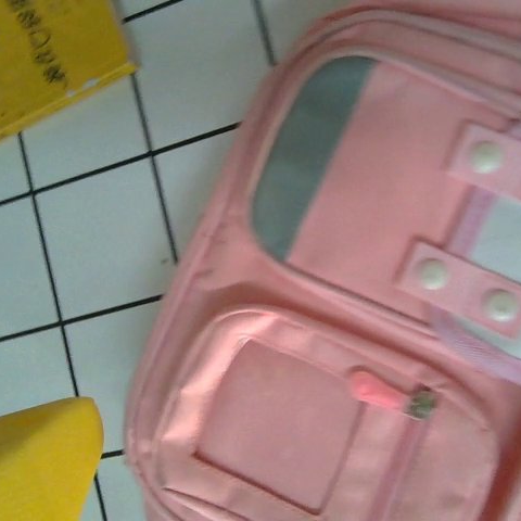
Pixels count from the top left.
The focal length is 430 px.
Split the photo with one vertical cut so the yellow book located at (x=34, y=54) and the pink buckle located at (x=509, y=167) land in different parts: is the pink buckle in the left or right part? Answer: right
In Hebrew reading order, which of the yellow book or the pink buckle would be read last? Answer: the yellow book
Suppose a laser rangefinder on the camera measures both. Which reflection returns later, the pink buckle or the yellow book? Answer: the yellow book
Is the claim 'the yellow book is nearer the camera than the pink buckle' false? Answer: yes
